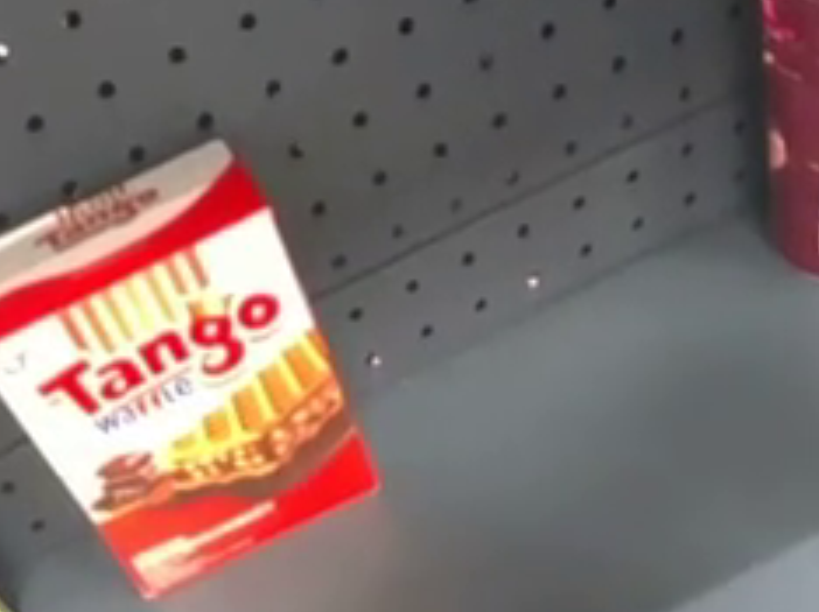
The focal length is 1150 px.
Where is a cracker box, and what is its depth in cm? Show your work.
Position in the image: (131, 306)
Endpoints: (33, 438), (305, 307)
Apparent span = √((305 - 33)² + (438 - 307)²) = 302 px
Actual span ≈ 9.3 cm
Depth = focal length · actual span / apparent span = 1150 · 9.3 / 302 = 35.4 cm
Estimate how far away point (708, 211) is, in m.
0.474
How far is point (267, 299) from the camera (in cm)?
35.5
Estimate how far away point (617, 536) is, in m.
0.392
